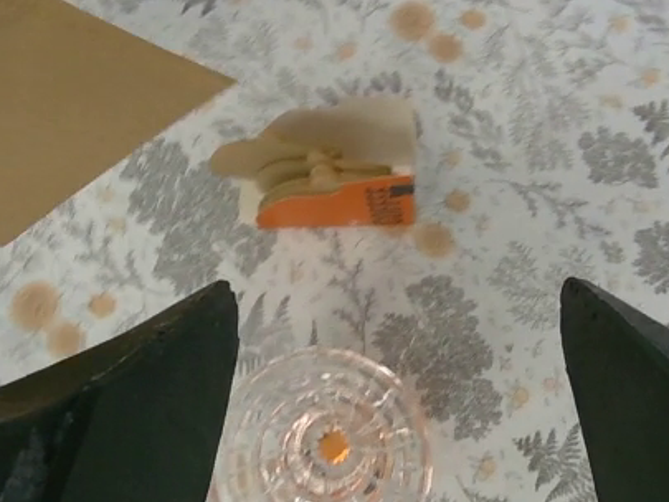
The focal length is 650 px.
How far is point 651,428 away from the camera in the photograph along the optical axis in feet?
0.30

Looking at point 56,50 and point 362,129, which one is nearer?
point 56,50

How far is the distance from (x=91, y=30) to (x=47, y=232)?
46.5 cm

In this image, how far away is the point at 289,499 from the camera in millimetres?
359

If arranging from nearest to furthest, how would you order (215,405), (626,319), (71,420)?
(71,420) → (626,319) → (215,405)

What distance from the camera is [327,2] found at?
23.17 inches

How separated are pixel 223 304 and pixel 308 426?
0.835 feet

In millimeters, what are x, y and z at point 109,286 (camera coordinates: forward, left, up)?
(556, 183, -28)

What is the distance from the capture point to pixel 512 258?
524 mm

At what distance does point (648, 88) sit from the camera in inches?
21.27

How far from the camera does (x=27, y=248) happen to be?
0.57 metres

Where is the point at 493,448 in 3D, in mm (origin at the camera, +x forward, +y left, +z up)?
(497, -123, -152)

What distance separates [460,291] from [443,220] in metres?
0.06

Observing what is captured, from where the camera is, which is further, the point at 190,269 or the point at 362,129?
the point at 190,269

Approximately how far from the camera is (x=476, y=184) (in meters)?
0.54

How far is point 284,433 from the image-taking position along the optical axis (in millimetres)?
373

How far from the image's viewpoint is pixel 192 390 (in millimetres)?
121

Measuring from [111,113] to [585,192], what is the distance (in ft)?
1.47

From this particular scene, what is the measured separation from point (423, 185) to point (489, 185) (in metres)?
0.06

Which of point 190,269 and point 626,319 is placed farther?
point 190,269

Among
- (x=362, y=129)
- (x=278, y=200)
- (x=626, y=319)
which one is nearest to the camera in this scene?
(x=626, y=319)

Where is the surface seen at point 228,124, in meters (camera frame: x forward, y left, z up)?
(0.574, 0.091, 0.111)

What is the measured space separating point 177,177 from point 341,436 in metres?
0.29
